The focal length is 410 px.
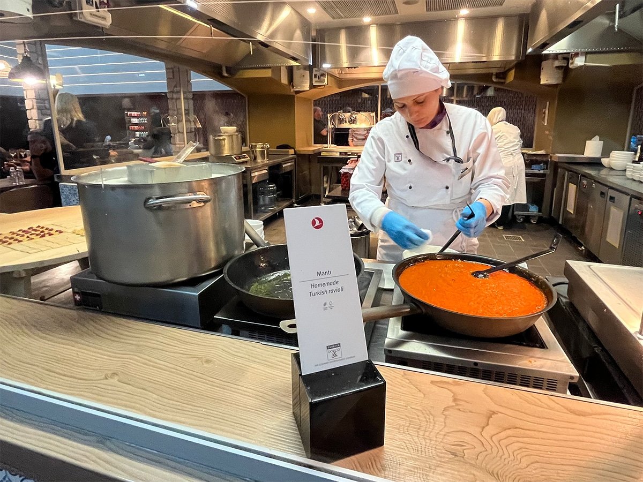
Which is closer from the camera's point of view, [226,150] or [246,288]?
[246,288]

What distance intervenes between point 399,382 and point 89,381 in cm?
61

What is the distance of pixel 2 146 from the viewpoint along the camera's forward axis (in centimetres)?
315

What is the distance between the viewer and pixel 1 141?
320cm

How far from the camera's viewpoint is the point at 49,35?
10.0 ft

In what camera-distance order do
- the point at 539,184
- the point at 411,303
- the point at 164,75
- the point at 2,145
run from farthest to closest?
the point at 539,184, the point at 164,75, the point at 2,145, the point at 411,303

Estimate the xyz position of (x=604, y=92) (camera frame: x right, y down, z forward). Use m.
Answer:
(4.03, -2.12, 5.86)

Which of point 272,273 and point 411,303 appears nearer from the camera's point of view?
point 411,303

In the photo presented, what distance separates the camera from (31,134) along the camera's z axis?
139 inches

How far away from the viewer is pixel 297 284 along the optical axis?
60 cm

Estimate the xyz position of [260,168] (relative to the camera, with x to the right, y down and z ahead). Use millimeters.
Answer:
(-829, -974, 5551)

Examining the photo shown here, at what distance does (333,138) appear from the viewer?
8062mm

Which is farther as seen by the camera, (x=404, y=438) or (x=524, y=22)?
(x=524, y=22)

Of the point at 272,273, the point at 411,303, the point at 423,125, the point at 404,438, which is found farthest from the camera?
the point at 423,125

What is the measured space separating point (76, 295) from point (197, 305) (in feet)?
1.21

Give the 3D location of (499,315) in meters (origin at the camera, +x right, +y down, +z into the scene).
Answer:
(0.37, 0.16, 0.86)

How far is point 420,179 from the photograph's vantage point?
1917mm

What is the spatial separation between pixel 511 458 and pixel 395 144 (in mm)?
1520

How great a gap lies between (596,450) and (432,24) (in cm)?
578

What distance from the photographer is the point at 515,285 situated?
1011 mm

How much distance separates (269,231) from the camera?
479cm

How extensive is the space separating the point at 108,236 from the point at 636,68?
255 inches

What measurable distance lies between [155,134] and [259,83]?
2184 mm
